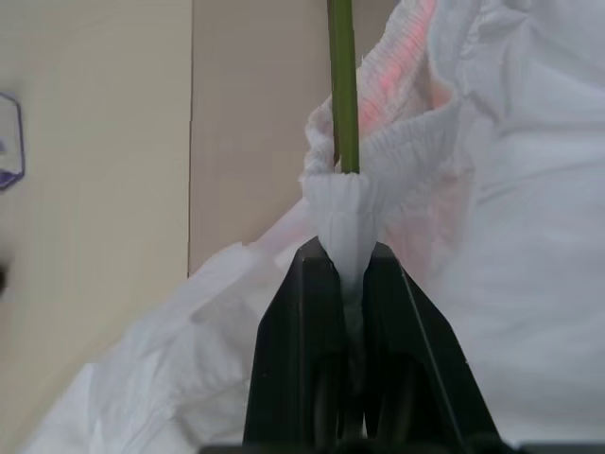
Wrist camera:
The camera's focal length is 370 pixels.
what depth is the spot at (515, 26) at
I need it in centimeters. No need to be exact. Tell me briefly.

The spot at (515, 26) has a depth from the camera of 18 centimeters.

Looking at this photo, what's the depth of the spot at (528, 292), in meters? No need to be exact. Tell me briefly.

From where the picture was taken, the spot at (528, 292) is about 0.16 meters away.

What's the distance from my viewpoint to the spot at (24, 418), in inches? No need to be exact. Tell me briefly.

Along the camera's viewing axis, the spot at (24, 418) is 10 inches out.

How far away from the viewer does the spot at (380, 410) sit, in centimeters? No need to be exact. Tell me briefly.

The distance between the lens and the spot at (380, 410) is 6 centimeters.

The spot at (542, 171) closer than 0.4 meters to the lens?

yep

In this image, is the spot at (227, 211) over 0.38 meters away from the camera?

nope

